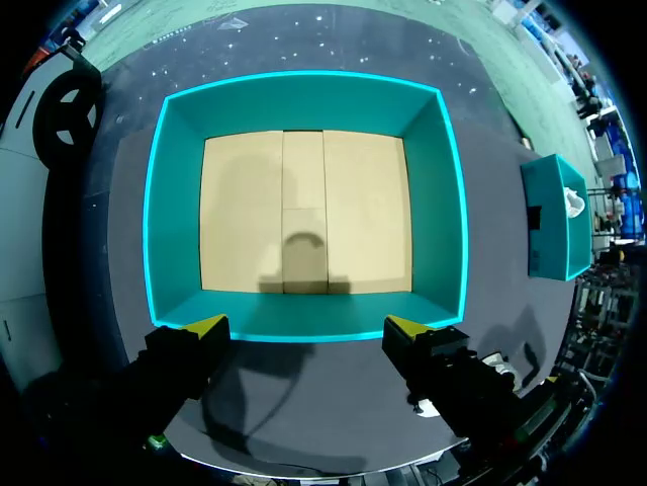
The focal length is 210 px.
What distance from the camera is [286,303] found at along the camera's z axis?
0.285 metres

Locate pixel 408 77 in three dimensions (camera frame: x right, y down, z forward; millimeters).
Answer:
(196, -350, 322)

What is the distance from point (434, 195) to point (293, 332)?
0.806 ft

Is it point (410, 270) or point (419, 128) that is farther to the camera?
point (410, 270)

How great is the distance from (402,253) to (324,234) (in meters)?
0.134

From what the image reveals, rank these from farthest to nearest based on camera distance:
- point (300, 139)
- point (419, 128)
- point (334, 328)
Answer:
1. point (300, 139)
2. point (419, 128)
3. point (334, 328)

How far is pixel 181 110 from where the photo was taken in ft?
0.711

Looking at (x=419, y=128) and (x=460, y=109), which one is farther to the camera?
(x=460, y=109)

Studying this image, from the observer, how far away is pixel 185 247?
277 mm

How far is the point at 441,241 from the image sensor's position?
0.246 meters

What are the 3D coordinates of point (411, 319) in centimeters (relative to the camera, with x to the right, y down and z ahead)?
(10.7, 8.6, 21.3)

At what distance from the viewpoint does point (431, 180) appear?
0.260 m

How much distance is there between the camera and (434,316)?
0.215 metres

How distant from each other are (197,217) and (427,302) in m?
0.380

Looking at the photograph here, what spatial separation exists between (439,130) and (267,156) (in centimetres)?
26.1

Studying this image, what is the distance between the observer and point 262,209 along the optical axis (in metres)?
0.323

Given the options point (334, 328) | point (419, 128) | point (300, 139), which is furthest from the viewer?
point (300, 139)

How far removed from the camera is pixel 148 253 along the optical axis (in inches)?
7.41

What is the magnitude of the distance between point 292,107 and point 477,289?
1.554 feet

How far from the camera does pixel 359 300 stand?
0.974 ft

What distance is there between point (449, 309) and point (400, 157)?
255 mm

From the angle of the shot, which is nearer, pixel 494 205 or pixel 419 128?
pixel 419 128

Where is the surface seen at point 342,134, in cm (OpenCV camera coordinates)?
(4.3, -18.1, 32.4)
